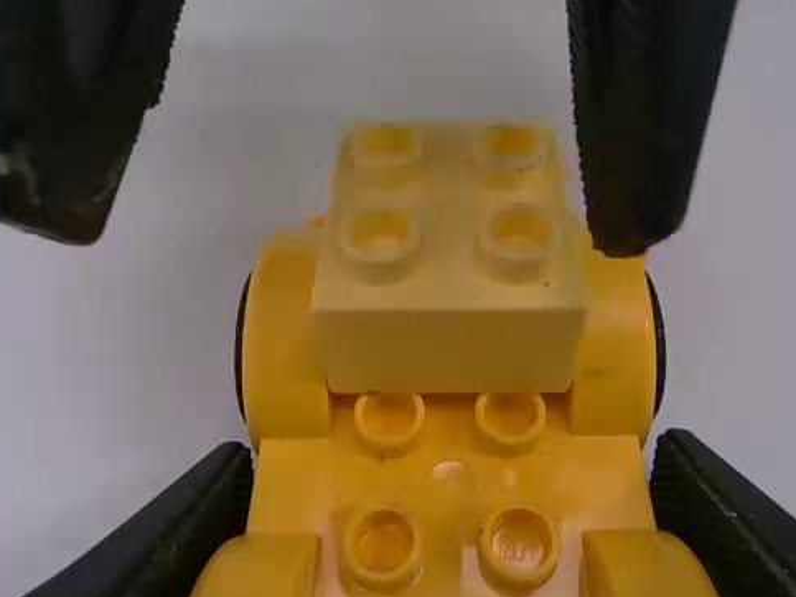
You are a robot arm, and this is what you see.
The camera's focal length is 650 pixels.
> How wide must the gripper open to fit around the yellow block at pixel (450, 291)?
3.2 centimeters
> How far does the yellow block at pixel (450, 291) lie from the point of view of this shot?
7.8 centimeters
